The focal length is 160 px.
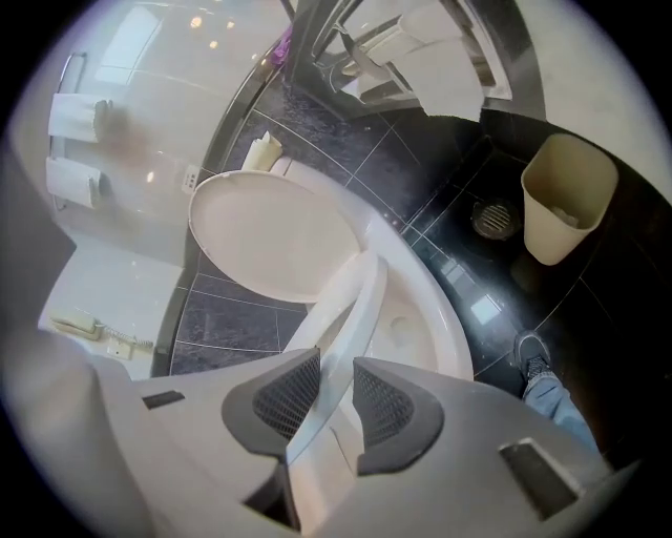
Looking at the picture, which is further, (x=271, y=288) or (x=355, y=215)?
(x=271, y=288)

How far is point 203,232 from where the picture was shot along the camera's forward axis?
0.345 m

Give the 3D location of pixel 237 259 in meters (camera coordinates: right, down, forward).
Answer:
(-0.281, -0.042, 0.409)

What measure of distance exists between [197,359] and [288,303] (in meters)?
0.520

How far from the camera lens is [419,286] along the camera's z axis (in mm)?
287

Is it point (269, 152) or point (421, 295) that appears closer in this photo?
point (421, 295)

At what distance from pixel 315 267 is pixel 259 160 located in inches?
13.28

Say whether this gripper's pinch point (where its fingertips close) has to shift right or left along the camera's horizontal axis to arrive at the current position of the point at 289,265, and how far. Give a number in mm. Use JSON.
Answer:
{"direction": "left", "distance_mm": 128}

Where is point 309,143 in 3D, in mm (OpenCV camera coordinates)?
(-88, -419, 423)

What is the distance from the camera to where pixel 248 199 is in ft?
1.048

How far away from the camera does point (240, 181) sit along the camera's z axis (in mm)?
287

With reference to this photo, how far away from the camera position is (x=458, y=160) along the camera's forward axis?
562 millimetres

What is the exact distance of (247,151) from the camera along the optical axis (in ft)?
1.259

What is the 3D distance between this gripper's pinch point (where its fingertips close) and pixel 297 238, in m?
0.335

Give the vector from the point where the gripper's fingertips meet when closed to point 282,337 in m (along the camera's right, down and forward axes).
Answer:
(-0.242, 0.245, 0.582)

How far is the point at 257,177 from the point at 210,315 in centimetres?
56.4

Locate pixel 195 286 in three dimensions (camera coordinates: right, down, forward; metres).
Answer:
(-0.613, 0.055, 0.558)

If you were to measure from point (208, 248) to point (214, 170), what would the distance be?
0.864ft

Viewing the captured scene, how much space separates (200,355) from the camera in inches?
16.19

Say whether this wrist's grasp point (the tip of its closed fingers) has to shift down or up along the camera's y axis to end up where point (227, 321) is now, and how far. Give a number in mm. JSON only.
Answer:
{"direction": "down", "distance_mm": 143}

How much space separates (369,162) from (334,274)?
1.443 ft

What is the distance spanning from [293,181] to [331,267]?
0.245 meters

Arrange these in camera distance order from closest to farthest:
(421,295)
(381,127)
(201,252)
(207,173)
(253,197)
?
(421,295) < (253,197) < (207,173) < (381,127) < (201,252)

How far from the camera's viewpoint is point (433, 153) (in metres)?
0.528

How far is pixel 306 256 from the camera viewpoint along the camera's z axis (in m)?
0.430

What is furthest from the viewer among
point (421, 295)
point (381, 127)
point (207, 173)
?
point (381, 127)

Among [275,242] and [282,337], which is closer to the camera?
[275,242]
